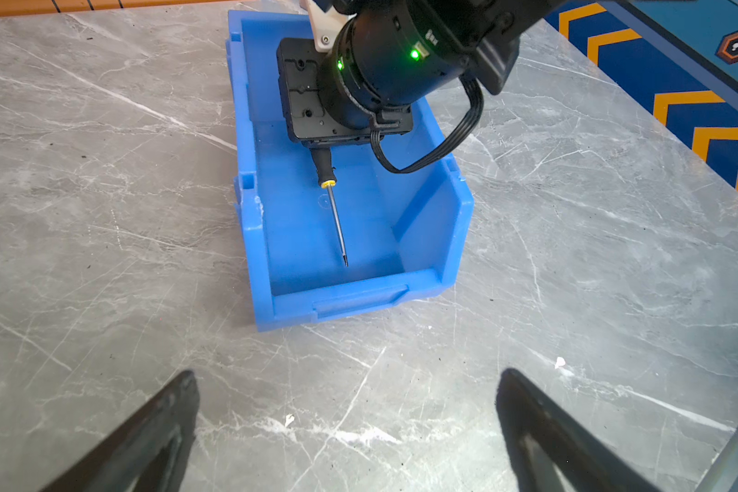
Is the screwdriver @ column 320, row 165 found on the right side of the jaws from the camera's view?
no
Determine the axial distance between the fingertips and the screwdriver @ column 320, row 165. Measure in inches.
7.2 in
